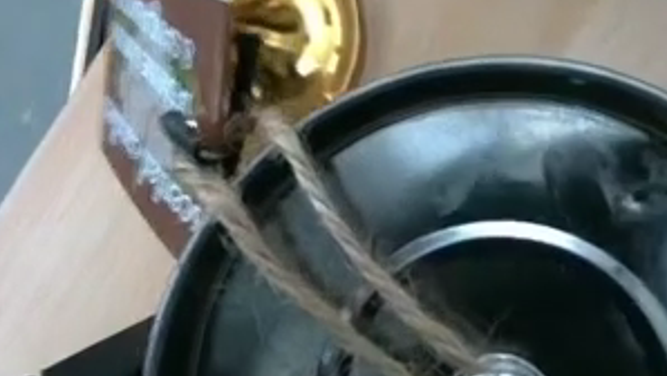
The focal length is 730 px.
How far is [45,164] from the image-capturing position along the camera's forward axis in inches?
8.42

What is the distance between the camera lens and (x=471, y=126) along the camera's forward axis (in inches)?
3.03

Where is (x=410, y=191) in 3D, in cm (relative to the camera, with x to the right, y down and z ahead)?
(0.8, 0.0, 7.8)

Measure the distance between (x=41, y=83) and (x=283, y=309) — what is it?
5.061 feet

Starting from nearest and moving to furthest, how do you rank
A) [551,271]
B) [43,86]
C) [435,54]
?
[551,271], [435,54], [43,86]

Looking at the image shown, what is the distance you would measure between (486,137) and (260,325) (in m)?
0.03

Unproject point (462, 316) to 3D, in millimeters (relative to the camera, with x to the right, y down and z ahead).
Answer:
(14, 13, 75)

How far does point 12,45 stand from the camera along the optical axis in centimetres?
153.6

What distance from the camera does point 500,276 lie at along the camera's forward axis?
0.07 meters

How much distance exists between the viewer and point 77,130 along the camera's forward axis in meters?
0.21

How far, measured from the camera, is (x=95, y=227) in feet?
0.68

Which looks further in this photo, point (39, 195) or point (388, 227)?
point (39, 195)

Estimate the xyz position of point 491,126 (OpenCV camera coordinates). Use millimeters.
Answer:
(17, -7, 76)

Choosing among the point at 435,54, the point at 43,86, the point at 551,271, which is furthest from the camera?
the point at 43,86

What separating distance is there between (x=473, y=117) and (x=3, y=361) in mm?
179

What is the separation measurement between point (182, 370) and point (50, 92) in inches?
59.61

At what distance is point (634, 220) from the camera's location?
0.236 ft

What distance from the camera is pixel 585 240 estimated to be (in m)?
0.07

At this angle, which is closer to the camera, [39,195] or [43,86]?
[39,195]

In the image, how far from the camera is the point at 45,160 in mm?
214

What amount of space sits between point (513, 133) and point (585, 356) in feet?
0.08

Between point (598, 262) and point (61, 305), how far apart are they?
169 mm

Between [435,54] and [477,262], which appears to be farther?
[435,54]
